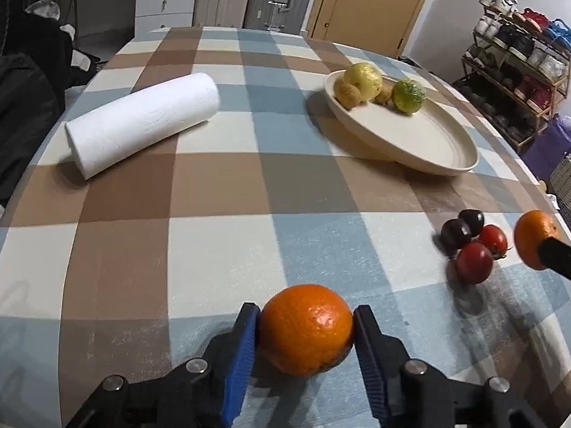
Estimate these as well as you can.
Leaving out the nearer of the small orange at (305, 334) and the white paper roll at (146, 124) to the camera, is the white paper roll at (146, 124) the one left?
yes
Which is horizontally closer to the right edge of the image, the white paper roll at (146, 124) or the small orange at (305, 334)?
the small orange
A time-of-flight sensor at the camera times light round trips. Which gives the longer round trip: the white paper roll at (146, 124) or the small orange at (305, 334)?
the white paper roll
To tow the white paper roll at (146, 124) closer to the centre of the photo, which side of it should the rope be tied to, left or right?
right
In image coordinates where y increases downward, which object has the smaller y value: the small orange at (305, 334) or the white paper roll at (146, 124)?
the white paper roll
